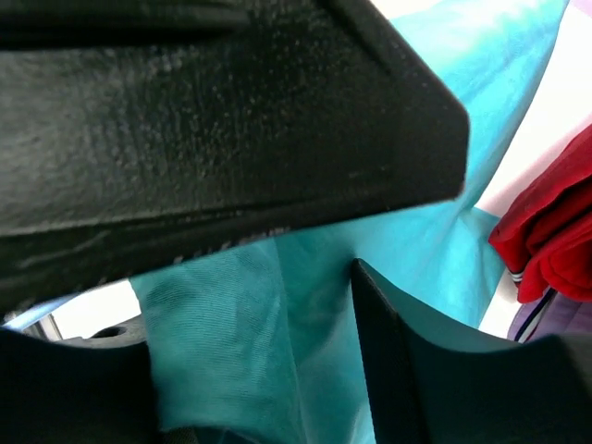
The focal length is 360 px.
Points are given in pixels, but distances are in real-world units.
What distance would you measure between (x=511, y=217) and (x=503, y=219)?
0.011 metres

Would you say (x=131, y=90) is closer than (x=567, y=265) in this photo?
Yes

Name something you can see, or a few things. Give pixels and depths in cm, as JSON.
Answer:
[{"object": "teal fabric", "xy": [241, 343], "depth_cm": 7.4}]

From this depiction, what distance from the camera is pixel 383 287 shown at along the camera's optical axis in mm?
112

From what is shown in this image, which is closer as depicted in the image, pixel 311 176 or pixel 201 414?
pixel 311 176

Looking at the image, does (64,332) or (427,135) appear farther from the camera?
(64,332)

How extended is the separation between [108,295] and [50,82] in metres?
0.338

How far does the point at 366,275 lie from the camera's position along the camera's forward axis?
124mm

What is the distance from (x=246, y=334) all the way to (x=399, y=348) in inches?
1.23

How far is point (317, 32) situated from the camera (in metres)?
0.039

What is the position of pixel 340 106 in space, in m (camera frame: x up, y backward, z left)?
(0.014, -0.042, -0.005)

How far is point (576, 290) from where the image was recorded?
247 mm

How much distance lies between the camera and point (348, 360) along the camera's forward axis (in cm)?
14.5

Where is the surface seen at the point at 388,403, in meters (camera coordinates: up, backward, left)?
(-0.041, -0.083, -0.020)

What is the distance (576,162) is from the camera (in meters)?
0.205

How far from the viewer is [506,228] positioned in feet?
0.859

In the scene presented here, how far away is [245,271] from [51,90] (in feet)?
0.168

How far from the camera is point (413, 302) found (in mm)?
100
